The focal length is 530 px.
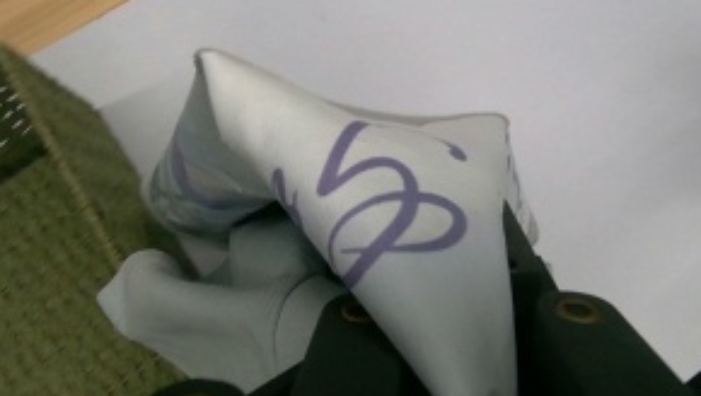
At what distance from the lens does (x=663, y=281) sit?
39.6 centimetres

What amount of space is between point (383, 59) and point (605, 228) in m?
0.224

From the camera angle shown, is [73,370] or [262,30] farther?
[262,30]

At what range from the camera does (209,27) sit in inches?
16.85

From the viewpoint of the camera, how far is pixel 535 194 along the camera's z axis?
40.8cm

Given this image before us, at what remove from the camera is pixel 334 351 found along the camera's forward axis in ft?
0.233

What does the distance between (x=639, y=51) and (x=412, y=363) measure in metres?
0.454

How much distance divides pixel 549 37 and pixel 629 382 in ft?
1.394

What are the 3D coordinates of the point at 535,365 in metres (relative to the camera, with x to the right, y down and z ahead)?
(0.026, 0.024, 0.072)

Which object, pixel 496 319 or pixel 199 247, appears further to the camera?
pixel 199 247

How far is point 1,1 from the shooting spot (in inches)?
17.46

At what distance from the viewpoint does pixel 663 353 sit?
387 millimetres

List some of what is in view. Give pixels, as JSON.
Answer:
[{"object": "cloth", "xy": [395, 235]}]

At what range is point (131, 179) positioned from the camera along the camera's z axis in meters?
0.385

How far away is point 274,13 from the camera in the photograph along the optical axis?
0.431m

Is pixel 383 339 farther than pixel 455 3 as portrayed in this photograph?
No

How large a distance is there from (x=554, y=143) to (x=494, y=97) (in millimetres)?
62

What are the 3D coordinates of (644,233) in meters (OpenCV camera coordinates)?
(0.235, 0.028, 0.403)
